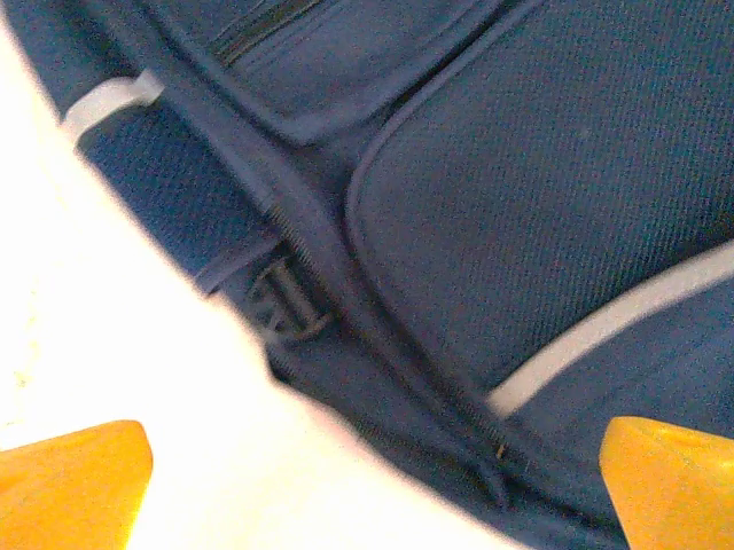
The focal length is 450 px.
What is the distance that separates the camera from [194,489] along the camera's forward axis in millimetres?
178

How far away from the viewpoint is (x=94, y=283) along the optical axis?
0.600 ft

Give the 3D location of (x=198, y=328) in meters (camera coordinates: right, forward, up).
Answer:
(-0.071, 0.190, -0.023)

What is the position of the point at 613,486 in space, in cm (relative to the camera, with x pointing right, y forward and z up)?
(5.0, 9.1, -4.3)

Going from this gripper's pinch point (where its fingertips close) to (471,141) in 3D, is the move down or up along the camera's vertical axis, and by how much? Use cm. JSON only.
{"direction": "up", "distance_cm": 8.8}

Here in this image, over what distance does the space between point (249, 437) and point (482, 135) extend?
15.6 centimetres

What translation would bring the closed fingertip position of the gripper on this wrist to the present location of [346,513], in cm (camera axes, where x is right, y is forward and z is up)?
(-1.0, 9.7, -6.7)

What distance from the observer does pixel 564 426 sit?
6.34 inches

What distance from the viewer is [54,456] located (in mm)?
75

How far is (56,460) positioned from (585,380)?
0.505 ft

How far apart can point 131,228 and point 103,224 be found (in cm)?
1.1

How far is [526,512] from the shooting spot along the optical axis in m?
0.185

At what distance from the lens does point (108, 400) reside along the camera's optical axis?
176mm

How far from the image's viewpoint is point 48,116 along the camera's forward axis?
191mm

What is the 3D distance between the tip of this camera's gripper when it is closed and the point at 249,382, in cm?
11.1

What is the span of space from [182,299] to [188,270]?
0.018m

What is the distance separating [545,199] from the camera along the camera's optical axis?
174mm

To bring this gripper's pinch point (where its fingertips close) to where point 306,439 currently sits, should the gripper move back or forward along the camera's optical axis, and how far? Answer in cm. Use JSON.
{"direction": "forward", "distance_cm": 9.9}

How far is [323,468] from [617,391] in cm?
12.0

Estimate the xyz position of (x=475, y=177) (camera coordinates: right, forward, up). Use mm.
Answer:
(43, 179, 39)

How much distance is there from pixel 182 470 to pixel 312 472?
0.052 m

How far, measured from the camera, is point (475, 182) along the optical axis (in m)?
0.179
